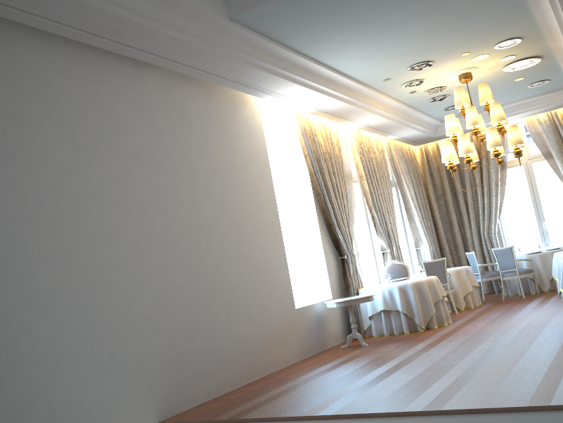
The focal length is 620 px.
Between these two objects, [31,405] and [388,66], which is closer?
[31,405]

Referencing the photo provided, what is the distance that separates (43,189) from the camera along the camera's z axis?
232 inches

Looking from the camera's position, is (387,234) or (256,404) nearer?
(256,404)

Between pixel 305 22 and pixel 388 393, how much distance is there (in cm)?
446

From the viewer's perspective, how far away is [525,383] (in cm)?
562

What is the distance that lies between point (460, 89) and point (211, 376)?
6708mm

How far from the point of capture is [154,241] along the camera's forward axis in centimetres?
715

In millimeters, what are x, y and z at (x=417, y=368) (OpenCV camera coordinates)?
(1553, 1788, 7235)

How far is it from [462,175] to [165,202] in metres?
10.8

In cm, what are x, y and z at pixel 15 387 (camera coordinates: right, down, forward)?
(-225, 149, 523)

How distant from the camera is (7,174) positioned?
18.3 ft

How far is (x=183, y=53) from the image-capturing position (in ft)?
23.8

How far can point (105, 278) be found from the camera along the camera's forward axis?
637 cm

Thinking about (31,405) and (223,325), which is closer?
(31,405)

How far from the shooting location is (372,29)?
836cm

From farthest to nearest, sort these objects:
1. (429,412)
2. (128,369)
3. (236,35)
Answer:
1. (236,35)
2. (128,369)
3. (429,412)

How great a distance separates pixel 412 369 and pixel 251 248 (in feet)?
9.45

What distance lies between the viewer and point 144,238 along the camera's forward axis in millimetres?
7015

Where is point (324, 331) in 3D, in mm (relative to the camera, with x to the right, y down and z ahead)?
(704, 1984, 10391)

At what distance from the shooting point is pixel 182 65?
765 cm

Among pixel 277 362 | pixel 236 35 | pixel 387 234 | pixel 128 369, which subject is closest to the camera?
pixel 128 369

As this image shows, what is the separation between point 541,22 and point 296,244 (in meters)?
5.28

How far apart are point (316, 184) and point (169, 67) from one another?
13.7 feet
